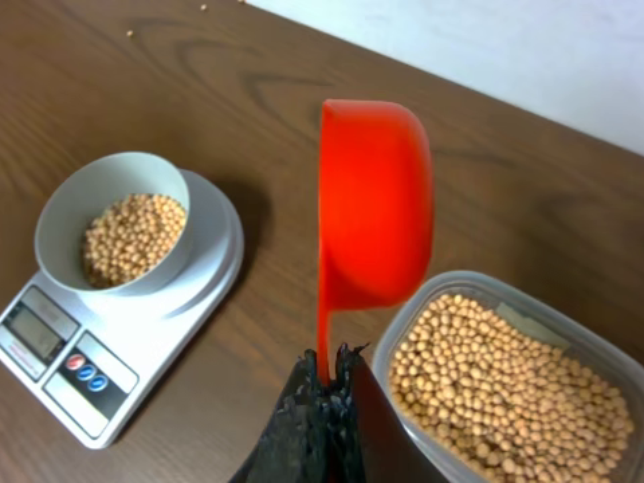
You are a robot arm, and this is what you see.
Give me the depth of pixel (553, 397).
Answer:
approx. 27.5 cm
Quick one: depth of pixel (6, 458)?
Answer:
approx. 33.5 cm
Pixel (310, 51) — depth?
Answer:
approx. 49.9 cm
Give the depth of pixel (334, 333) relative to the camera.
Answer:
approx. 35.3 cm
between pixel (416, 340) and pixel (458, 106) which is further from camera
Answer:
pixel (458, 106)
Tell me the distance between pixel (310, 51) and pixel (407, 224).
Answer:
approx. 45.5 cm
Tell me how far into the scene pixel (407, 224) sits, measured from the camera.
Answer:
approx. 10.0 cm
